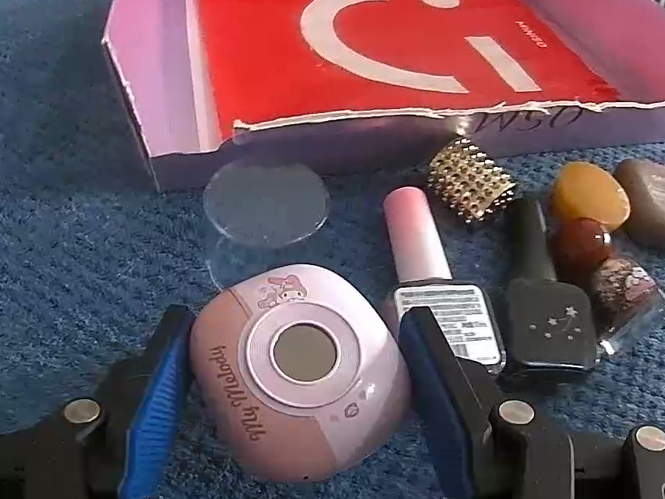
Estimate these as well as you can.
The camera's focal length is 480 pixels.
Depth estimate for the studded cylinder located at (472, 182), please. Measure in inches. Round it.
Approximately 7 inches.

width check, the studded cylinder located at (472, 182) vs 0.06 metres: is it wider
No.

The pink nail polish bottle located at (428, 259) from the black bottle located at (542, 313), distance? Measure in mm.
Approximately 42 millimetres.

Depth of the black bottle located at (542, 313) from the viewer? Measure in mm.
Approximately 134 millimetres.

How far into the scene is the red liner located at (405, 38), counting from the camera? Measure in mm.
Approximately 282 millimetres.

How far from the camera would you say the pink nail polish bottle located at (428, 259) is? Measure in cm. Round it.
Approximately 15 centimetres.

